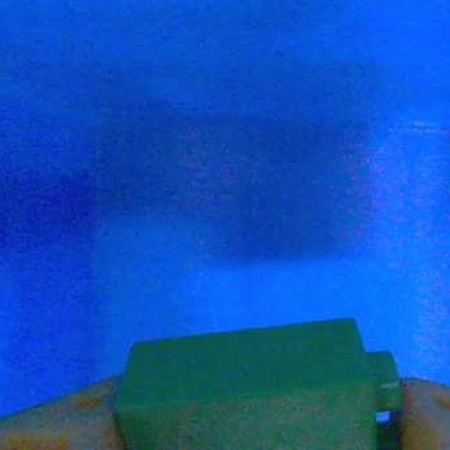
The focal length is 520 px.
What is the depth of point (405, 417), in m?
0.083
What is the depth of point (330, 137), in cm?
13.4
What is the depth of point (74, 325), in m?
0.128
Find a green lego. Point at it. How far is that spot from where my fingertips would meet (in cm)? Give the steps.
Where the fingertips would meet: at (269, 404), depth ≈ 9.3 cm
Green lego: at (255, 417), depth ≈ 7.7 cm
Ahead = object depth − fingertip depth = 7.7 − 9.3 = -1.6 cm
Right of the fingertips ≈ -0.2 cm
Down from the fingertips ≈ -0.4 cm
Distance = √(ahead² + right² + down²) = √((-1.6)² + (-0.2)² + (-0.4)²) = 1.7 cm
